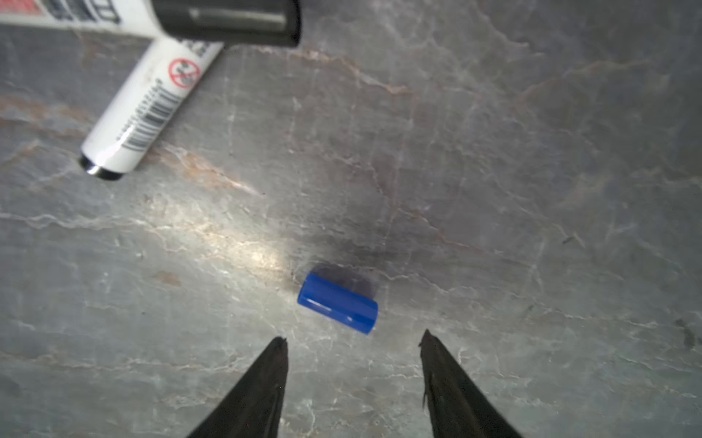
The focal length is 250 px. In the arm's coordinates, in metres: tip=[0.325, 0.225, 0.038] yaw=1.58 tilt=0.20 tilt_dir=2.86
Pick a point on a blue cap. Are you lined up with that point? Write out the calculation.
Blue cap: pixel (338, 303)
Spot straight below the gripper: (350, 327)
Error right in the picture ≈ -0.005 m
Error up in the picture ≈ 0.009 m
Picture right, in the arm's axes = (cos(yaw), sin(yaw)) = (cos(1.58), sin(1.58)) = (-0.009, 1.000)
Picture up, in the arm's axes = (-sin(yaw), cos(yaw)) = (-1.000, -0.009)
Move = error right × picture right + error up × picture up = -0.005 × (-0.009, 1.000) + 0.009 × (-1.000, -0.009) = (-0.009, -0.005) m
New position = tip + move = (0.325, 0.225) + (-0.009, -0.005) = (0.316, 0.220) m
Length of the move = √((-0.009)² + (-0.005)²) = 0.010 m
Lined up (within 0.02 m)? 0.010 < 0.02, so yes
